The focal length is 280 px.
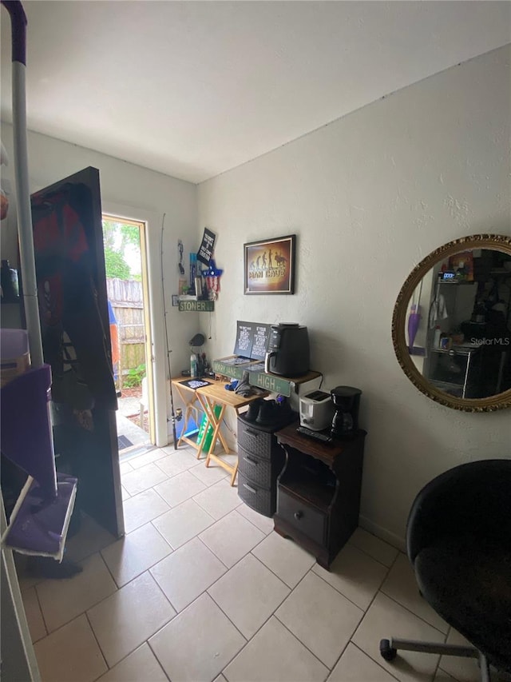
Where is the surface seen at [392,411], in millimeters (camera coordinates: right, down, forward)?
(787, 404, 1627)

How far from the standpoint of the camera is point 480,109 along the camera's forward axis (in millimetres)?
1235

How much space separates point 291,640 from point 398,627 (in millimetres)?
490

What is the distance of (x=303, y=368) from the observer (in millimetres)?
1853

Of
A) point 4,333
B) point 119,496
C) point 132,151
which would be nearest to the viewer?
point 4,333

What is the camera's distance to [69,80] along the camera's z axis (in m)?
1.35

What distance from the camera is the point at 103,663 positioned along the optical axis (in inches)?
44.6

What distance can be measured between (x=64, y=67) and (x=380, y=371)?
7.06ft

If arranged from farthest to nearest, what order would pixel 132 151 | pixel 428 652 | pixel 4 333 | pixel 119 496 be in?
pixel 132 151, pixel 119 496, pixel 428 652, pixel 4 333

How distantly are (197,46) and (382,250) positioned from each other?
125 cm

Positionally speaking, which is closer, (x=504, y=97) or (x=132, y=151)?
(x=504, y=97)

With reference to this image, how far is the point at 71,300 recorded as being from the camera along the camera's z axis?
1.40 meters

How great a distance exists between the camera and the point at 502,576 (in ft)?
3.36

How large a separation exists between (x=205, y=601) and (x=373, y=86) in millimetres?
2654

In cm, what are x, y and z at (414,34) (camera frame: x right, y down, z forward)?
(63, -121, 112)

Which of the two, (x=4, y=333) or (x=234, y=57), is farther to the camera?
(x=234, y=57)

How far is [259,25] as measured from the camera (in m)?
1.07

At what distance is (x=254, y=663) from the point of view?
114 centimetres

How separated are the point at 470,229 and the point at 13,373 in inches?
68.5

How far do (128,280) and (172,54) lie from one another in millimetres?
2568

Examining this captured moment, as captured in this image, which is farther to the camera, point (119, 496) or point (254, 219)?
point (254, 219)

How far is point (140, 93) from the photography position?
1431 mm

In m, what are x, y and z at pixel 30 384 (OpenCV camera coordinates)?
(-0.45, 0.09, 0.57)
